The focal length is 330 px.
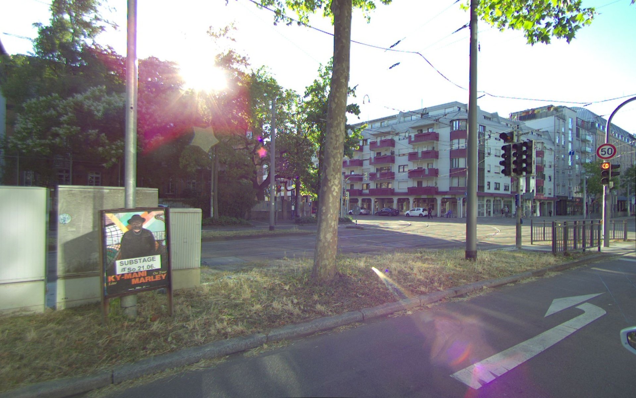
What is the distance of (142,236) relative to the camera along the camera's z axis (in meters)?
3.60

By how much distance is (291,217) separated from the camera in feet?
103

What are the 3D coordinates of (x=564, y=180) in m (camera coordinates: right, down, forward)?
(57.13, -4.61, 76.41)

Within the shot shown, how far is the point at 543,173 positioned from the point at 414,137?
3557cm

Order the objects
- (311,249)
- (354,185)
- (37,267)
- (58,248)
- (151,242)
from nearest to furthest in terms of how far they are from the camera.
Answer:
(151,242)
(58,248)
(311,249)
(37,267)
(354,185)

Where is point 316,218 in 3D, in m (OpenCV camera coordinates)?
(-0.06, 0.26, 5.17)

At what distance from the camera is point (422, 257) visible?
775 centimetres

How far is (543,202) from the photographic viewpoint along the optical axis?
226ft

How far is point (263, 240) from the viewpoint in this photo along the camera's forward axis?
1315cm

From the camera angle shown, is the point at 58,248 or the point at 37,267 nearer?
the point at 58,248

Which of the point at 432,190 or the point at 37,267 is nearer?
the point at 37,267

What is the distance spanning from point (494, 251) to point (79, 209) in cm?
923

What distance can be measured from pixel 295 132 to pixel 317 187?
2434cm

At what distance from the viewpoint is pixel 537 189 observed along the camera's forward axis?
65697 millimetres

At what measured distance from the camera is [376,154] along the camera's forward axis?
58693mm

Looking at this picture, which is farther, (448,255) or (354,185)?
(354,185)

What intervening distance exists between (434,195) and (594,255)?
146 ft

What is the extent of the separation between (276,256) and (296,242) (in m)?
3.11

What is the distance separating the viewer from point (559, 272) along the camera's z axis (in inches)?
283

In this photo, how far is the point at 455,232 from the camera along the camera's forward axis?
1775 centimetres

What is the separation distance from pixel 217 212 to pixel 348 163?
40192 mm

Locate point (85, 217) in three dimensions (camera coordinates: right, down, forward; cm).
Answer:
(-299, 19, 415)

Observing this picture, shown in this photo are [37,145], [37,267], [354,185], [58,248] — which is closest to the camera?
[58,248]
